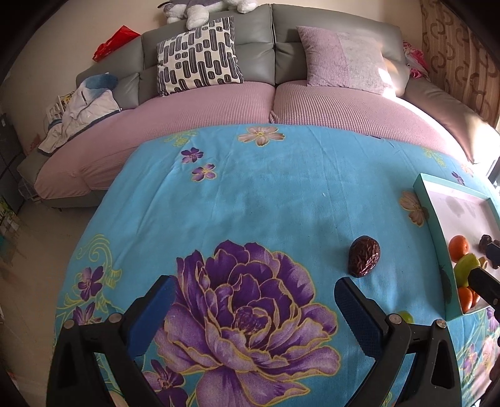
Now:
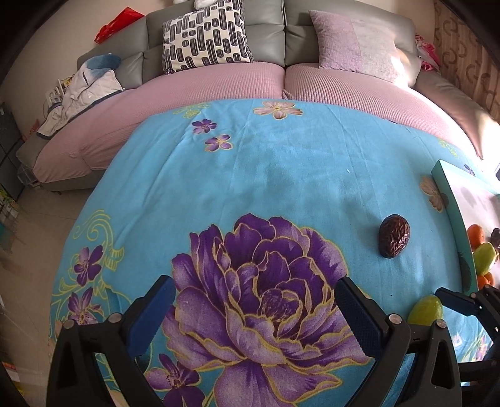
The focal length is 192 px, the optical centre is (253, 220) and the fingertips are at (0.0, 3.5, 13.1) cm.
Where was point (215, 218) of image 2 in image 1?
[198, 244]
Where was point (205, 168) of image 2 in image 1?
[191, 198]
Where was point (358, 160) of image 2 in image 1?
[334, 183]
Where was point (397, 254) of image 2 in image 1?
[366, 273]
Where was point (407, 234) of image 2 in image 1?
[376, 255]
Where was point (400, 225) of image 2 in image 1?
[368, 247]
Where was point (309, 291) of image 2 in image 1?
[277, 309]
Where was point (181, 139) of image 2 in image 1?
[170, 168]
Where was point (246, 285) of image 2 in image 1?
[223, 302]
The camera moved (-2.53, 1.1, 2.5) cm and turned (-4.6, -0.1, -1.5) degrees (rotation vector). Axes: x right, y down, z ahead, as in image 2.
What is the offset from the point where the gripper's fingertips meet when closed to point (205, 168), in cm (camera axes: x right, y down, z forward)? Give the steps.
Match in image 1: (191, 198)
Lens distortion: small
Without the rotation = (191, 198) rotated by (4.6, 0.1, 1.5) degrees = (191, 181)
Parallax in x = 191 - 205 = -14 px
Pixels from centre = 191 - 253 = -62 px
Depth = (focal length × move right - pixels from centre × move ahead) / parallax = (192 × (-2.53) - (-62) × 2.5) / (-14) = (-485.76 - (-155)) / (-14) = -330.76 / (-14) = 23.6 cm
Right of the camera ≈ -6.2 cm
Down from the camera ≈ -6.7 cm
Offset = (right, down, depth) - fingertips = (-6.2, -6.7, 23.6) - (0.0, 3.5, 13.1) = (-6.2, -10.2, 10.5) cm
Would closing now pinch that exact spot? no
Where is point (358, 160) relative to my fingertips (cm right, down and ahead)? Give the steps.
Match in image 1: (334, 183)
Lens distortion: too large to triangulate
Depth by eye ≈ 23.0 cm
Right of the camera ≈ 14.7 cm
Down from the camera ≈ -8.4 cm
Offset = (right, down, depth) - fingertips = (14.7, -8.4, 23.0) - (0.0, 3.5, 13.1) = (14.7, -11.9, 9.9) cm
Would closing now pinch that exact spot? no
